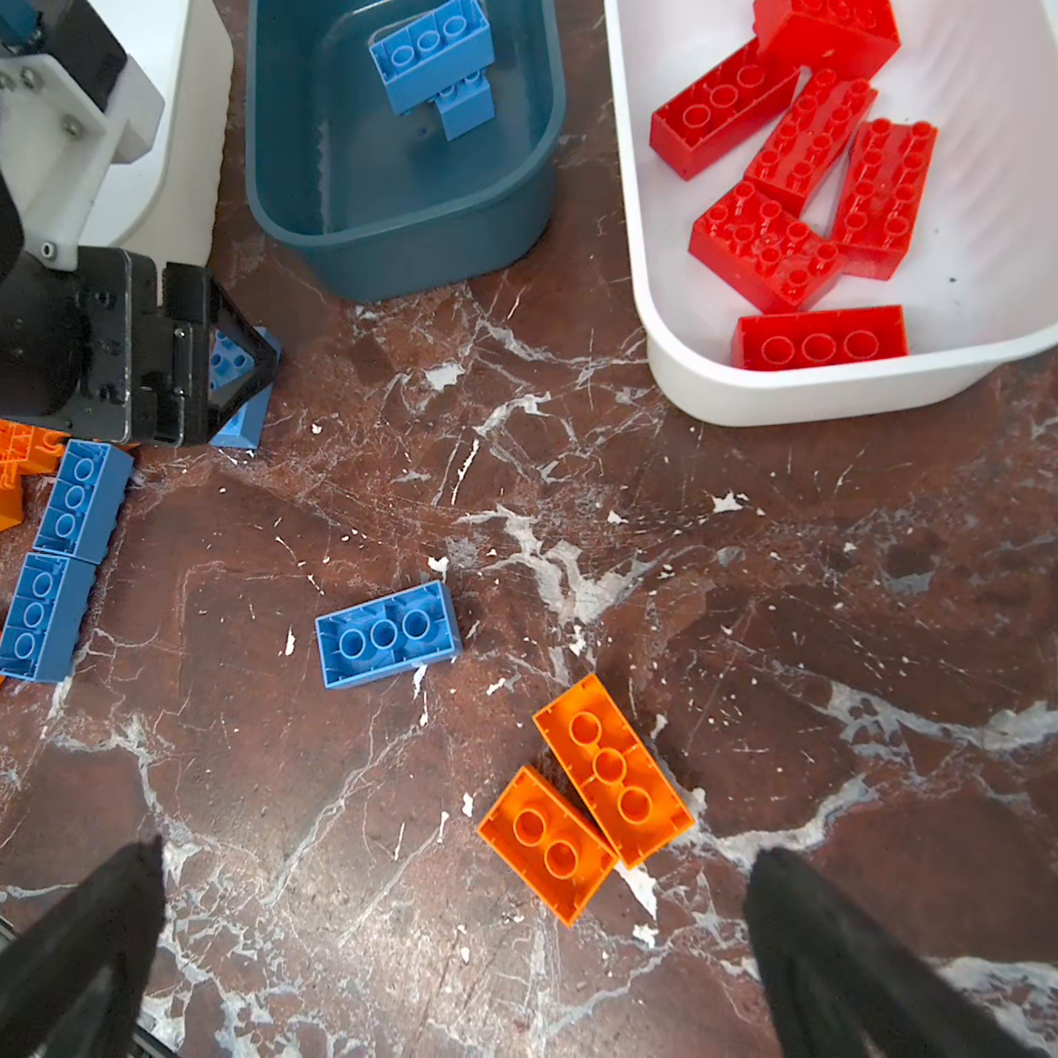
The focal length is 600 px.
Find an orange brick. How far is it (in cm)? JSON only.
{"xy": [623, 787], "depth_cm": 24.2}
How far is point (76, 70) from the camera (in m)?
0.215
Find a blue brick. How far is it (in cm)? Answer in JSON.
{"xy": [394, 633], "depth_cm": 28.8}
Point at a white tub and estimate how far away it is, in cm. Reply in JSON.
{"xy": [1017, 262], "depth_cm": 24.6}
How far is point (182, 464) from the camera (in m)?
0.359
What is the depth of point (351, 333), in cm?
35.2
